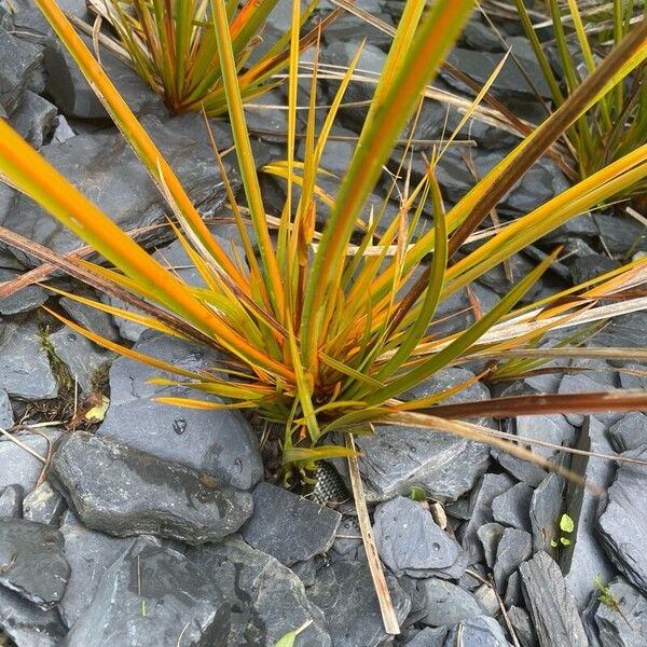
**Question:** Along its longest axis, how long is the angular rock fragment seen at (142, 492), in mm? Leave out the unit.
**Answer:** 83

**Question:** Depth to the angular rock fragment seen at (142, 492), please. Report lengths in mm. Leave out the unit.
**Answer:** 462

